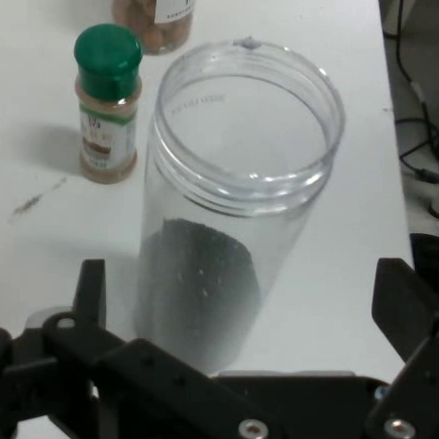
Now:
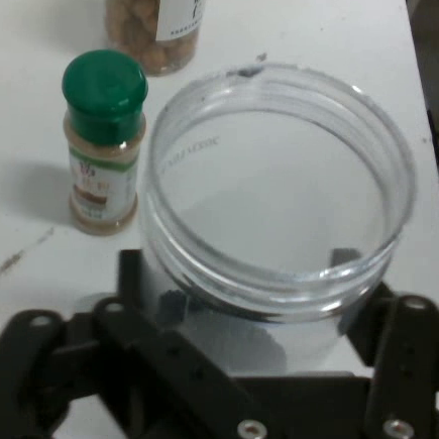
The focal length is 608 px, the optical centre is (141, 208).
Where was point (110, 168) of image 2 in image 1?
[113, 121]
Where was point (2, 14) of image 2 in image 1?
[23, 3]
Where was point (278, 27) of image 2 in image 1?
[262, 15]
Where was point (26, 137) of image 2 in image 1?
[44, 105]
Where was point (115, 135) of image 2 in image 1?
[116, 92]
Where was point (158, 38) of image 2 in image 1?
[157, 21]
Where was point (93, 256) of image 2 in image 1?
[99, 201]
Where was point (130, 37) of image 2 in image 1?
[133, 21]
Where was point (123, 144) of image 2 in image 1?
[122, 101]
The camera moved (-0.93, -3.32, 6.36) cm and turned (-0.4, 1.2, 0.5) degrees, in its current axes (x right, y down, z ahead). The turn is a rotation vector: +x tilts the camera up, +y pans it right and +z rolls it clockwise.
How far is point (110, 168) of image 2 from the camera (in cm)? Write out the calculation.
Same point in image 1: (113, 121)
Lens distortion: small
With the camera's turn undone = (113, 121) rotated by (0.4, -1.2, -0.5) degrees = (99, 117)
Disparity in y = 117 - 168 = -51 px
Pixels from centre = 117 - 208 = -91 px
Depth = (focal length × move down - pixels from centre × move ahead) / disparity = (608 × (-3.32) - (-91) × 6.36) / (-51) = (-2018.56 - (-578.76)) / (-51) = -1439.8 / (-51) = 28.2 cm
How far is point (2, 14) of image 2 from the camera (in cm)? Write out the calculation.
Same point in image 1: (23, 3)
Lens distortion: small
With the camera's turn undone = (23, 3) rotated by (0.4, -1.2, -0.5) degrees = (8, -2)
Disparity in y = -2 - 14 = -16 px
Pixels from centre = -2 - 208 = -210 px
Depth = (focal length × move down - pixels from centre × move ahead) / disparity = (608 × (-3.32) - (-210) × 6.36) / (-16) = (-2018.56 - (-1335.6)) / (-16) = -682.96 / (-16) = 42.7 cm
